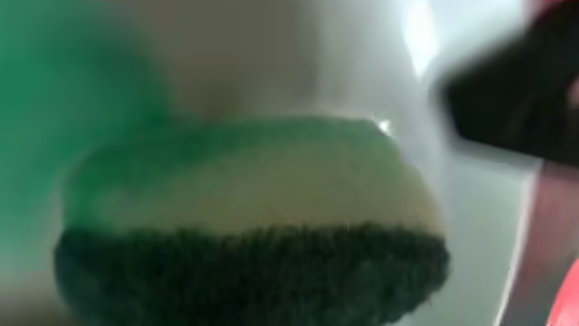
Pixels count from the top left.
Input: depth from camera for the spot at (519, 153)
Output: Approx. 11.2cm.
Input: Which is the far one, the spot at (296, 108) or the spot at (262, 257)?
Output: The spot at (296, 108).
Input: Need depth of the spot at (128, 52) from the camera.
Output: Approx. 7.7cm.
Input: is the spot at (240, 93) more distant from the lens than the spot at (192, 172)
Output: Yes.
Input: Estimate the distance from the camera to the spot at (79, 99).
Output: Approx. 7.5cm.
